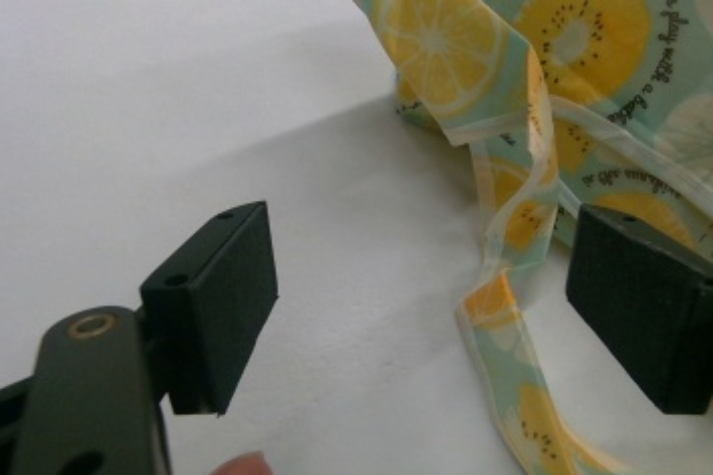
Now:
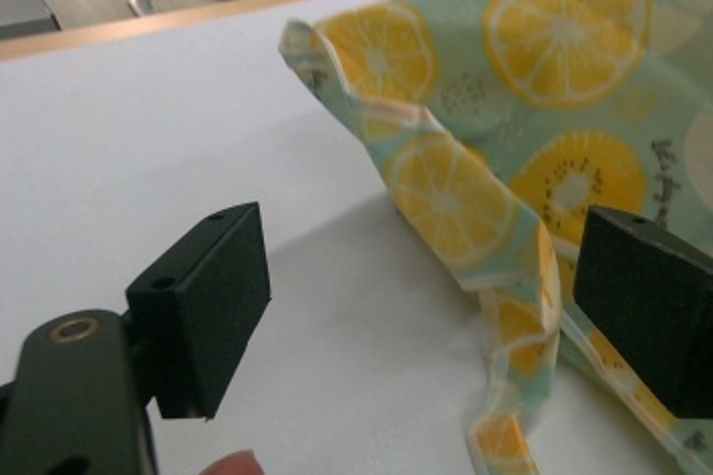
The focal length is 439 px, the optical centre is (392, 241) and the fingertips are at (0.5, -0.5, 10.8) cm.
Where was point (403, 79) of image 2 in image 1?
out of view
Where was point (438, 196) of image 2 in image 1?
[426, 33]
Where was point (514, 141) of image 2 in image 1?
out of view
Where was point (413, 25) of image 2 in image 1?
out of view
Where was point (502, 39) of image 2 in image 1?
out of view
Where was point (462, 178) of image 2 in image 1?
[451, 8]
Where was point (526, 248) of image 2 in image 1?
[516, 87]
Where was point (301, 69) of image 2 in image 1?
out of view
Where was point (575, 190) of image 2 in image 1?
[574, 39]
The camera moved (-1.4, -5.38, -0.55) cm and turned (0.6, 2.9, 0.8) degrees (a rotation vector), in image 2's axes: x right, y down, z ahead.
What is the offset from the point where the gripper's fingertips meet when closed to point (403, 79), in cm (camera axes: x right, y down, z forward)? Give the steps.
Same point in image 1: out of view, so can't triangulate
Depth ≈ 16.7 cm
Right of the camera = (x − centre x) × depth ÷ focal length = (403 − 392) × 16.7 ÷ 439 = 0.4 cm
Down from the camera = (y − centre y) × depth ÷ focal length = (79 − 241) × 16.7 ÷ 439 = -6.2 cm
From the fingertips = (right, down, depth) − fingertips = (0.4, -6.2, 16.7) − (0.5, -0.5, 10.8) = (-0.1, -5.7, 5.9) cm
Between the fingers? no
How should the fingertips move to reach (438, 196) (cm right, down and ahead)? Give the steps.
Same point in image 1: (426, 33)
Lens distortion: small
Without the rotation = (426, 33) rotated by (-0.6, -2.9, -0.8) degrees = (401, 39)
Disparity in y = 39 − 196 = -157 px
Pixels from centre = 39 − 241 = -202 px
Depth = (focal length × move down − pixels from centre × move ahead) ÷ disparity = (439 × (-5.38) − (-202) × (-0.55)) ÷ (-157) = (-2361.82 − 111.1) ÷ (-157) = -2472.92 ÷ (-157) = 15.8 cm
Right of the camera = (x − centre x) × depth ÷ focal length = (438 − 392) × 15.8 ÷ 439 = 1.7 cm
Down from the camera = (y − centre y) × depth ÷ focal length = (196 − 241) × 15.8 ÷ 439 = -1.6 cm
From the fingertips = (right, down, depth) − fingertips = (1.7, -1.6, 15.8) − (0.5, -0.5, 10.8) = (1.2, -1.1, 5.0) cm
Between the fingers? no
